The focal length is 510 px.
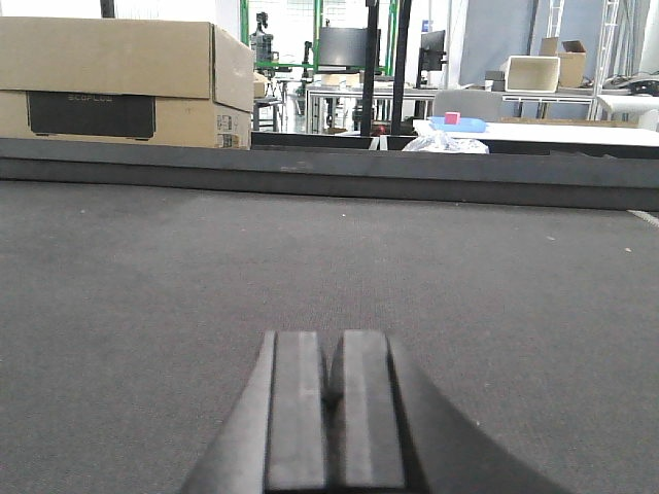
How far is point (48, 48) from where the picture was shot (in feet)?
2.990

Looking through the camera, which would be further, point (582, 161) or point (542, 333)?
point (582, 161)

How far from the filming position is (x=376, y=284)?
56.3 centimetres

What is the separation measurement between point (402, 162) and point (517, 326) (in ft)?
1.459

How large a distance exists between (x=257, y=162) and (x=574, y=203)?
1.794ft

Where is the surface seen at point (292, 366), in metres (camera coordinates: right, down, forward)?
(-0.007, 0.027, 0.099)

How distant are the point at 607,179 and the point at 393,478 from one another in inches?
35.34

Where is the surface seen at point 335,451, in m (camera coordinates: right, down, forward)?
(0.001, 0.035, 0.080)

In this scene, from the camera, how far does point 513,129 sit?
2.125 m

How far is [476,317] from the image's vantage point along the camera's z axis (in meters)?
0.497

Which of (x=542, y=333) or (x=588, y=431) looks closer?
(x=588, y=431)

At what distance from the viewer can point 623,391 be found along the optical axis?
388 mm

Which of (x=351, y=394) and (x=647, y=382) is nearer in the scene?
(x=351, y=394)

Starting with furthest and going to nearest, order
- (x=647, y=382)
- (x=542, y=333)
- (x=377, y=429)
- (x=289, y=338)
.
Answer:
(x=542, y=333) → (x=647, y=382) → (x=289, y=338) → (x=377, y=429)

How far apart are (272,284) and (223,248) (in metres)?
0.129

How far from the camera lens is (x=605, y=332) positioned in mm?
472

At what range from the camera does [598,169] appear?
2.750 ft

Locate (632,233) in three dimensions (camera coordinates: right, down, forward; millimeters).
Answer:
(444, 4, 743)

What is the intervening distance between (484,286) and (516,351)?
130 mm

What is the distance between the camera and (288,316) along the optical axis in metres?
0.490

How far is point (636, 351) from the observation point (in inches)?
17.39

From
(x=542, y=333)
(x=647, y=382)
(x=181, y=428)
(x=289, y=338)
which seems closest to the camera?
(x=289, y=338)

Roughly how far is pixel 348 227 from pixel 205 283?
10.16 inches
